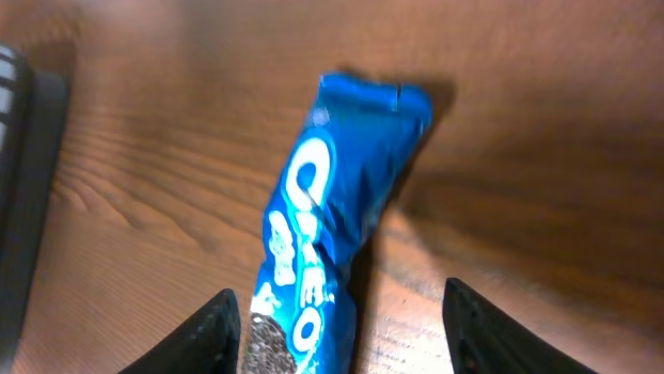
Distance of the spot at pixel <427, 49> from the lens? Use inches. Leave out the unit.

5.9

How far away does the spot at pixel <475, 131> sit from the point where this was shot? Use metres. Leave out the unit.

0.135

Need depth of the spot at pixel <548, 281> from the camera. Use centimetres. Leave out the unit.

11.7

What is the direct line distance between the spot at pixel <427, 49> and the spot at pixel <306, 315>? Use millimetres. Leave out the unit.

122

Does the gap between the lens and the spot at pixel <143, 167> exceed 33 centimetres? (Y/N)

N.

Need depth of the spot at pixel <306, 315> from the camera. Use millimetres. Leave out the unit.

132

